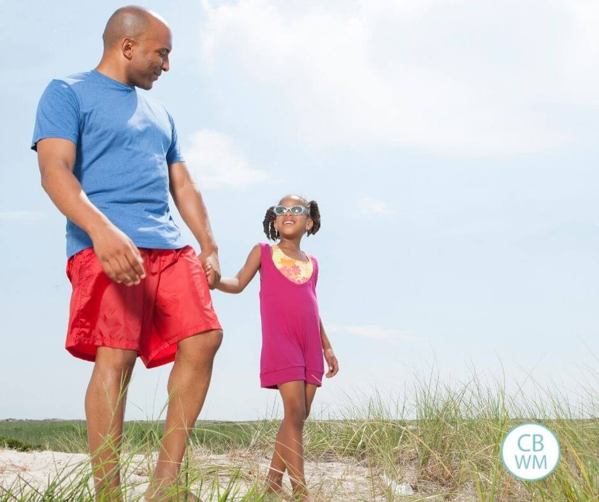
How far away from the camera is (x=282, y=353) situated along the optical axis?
404 cm

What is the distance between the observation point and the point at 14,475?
4.84 m

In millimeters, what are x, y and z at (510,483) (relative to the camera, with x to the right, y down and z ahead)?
(1229, 1359, 3998)

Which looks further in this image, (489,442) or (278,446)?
(489,442)

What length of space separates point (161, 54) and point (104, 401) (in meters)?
1.61

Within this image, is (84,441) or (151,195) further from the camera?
(84,441)

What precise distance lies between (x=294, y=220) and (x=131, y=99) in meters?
1.60

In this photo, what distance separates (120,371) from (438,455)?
294 centimetres

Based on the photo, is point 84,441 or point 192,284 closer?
point 192,284

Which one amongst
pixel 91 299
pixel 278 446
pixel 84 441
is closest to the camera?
pixel 91 299

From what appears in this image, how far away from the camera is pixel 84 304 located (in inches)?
114

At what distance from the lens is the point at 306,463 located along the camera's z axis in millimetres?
5336

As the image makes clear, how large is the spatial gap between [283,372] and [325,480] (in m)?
0.64

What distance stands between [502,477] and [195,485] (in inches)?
70.5

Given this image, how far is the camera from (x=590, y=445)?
4.35 metres

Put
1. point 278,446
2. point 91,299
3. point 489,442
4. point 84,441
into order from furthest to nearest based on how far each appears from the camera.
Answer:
point 84,441, point 489,442, point 278,446, point 91,299

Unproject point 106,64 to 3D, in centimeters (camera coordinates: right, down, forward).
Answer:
(-92, -89, 326)

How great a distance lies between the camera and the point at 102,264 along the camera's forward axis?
2682 mm

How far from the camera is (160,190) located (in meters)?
3.21

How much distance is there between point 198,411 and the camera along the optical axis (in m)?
3.14

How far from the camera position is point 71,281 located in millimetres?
3109

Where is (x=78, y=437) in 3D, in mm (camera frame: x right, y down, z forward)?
(-2202, 1866, 6836)

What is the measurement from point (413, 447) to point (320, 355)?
1.50 meters
